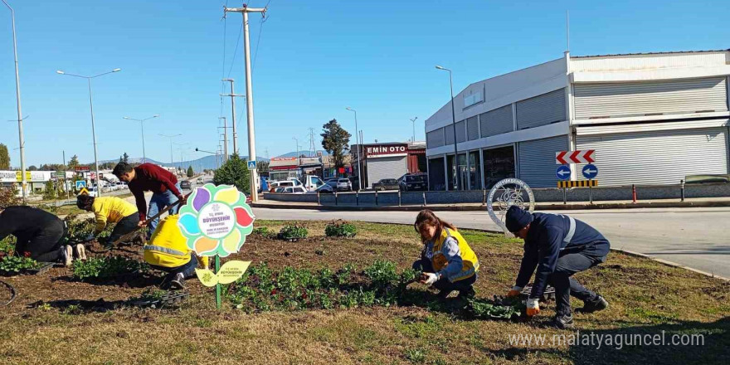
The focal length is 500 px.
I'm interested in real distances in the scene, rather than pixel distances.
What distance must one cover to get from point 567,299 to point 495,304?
71 centimetres

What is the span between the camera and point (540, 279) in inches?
191

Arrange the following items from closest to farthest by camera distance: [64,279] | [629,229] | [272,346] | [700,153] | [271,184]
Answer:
1. [272,346]
2. [64,279]
3. [629,229]
4. [700,153]
5. [271,184]

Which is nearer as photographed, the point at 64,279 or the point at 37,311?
the point at 37,311

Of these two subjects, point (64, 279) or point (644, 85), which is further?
point (644, 85)

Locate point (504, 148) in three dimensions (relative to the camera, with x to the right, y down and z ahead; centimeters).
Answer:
(979, -241, 3512)

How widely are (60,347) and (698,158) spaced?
102 ft

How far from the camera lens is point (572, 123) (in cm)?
2775

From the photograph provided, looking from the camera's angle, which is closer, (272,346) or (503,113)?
(272,346)

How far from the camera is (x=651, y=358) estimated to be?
13.5ft

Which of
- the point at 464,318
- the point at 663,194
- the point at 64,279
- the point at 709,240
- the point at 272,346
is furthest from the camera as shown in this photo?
the point at 663,194

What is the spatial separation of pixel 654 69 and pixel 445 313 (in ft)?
92.7

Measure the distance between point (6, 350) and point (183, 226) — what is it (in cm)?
177

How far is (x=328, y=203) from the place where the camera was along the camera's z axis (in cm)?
3328

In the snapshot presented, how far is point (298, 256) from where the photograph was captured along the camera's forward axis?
8.23m

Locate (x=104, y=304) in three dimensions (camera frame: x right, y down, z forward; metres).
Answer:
(-2.89, 1.35, 5.56)

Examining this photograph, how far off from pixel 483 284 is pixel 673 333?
237 cm

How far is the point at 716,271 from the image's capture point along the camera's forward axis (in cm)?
778

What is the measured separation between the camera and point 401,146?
197 ft

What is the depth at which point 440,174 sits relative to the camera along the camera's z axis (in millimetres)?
51000

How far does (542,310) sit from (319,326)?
8.02 ft

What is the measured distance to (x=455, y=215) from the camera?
2139cm

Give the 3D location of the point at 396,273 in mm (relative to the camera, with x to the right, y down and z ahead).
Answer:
(436, 1239, 6836)
